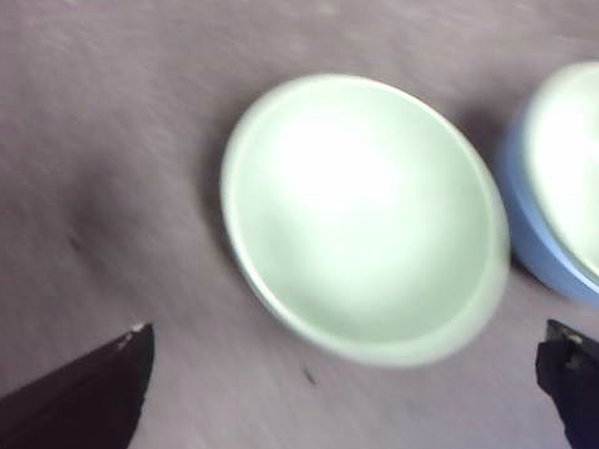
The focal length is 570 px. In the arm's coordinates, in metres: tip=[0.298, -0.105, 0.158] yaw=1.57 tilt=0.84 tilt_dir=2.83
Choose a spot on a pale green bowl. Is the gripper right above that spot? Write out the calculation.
Pale green bowl: pixel (363, 209)
Spot straight below the gripper: (244, 417)
Error right in the image: about 0.056 m
Error up in the image: about 0.109 m
Image right, in the arm's axes = (cos(yaw), sin(yaw)) = (cos(1.57), sin(1.57)) = (0.001, 1.000)
Image up, in the arm's axes = (-sin(yaw), cos(yaw)) = (-1.000, 0.001)
Move = error right * image right + error up * image up = 0.056 * (0.001, 1.000) + 0.109 * (-1.000, 0.001) = (-0.109, 0.056) m
Target = tip + move = (0.298, -0.105) + (-0.109, 0.056) = (0.189, -0.049) m
Distance to move = sqrt((-0.109)^2 + 0.056^2) = 0.123 m
Lined up (within 0.02 m)? 0.123 >= 0.02, so no
